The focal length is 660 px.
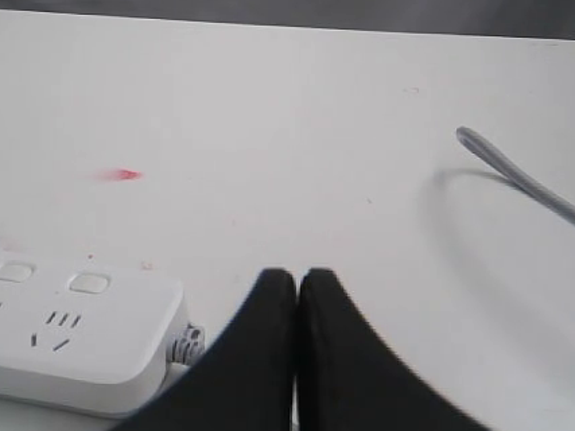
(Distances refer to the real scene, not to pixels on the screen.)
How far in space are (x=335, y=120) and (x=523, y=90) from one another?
0.567ft

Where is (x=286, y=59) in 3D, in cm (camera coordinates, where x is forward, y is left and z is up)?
(62.6, 0.1, 14.9)

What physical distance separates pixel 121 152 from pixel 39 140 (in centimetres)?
6.9

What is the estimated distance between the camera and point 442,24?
3.976ft

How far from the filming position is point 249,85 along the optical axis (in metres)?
0.583

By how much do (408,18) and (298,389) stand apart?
46.93 inches

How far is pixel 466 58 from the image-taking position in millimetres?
626

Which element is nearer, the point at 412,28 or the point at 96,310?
the point at 96,310

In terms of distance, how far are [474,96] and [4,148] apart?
1.255 feet

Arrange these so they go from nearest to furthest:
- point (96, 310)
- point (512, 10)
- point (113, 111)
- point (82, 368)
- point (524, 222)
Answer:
1. point (82, 368)
2. point (96, 310)
3. point (524, 222)
4. point (113, 111)
5. point (512, 10)

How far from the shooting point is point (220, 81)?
0.590m

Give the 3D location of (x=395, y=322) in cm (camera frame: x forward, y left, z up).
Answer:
(36.1, -5.8, -5.7)

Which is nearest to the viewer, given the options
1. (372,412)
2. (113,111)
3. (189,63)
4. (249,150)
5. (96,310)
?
(372,412)

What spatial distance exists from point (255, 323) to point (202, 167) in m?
0.392

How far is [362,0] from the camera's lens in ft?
3.944

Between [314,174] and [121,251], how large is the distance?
145 millimetres

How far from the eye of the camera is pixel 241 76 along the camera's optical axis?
0.600 m

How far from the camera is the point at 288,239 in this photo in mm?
417

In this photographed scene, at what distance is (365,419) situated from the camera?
0.070 m

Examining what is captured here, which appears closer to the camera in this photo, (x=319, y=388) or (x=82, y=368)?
(x=319, y=388)

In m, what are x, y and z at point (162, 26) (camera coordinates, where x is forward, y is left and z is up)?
(0.696, 0.134, 0.202)

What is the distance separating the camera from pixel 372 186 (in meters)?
0.460

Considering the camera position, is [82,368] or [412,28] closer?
[82,368]
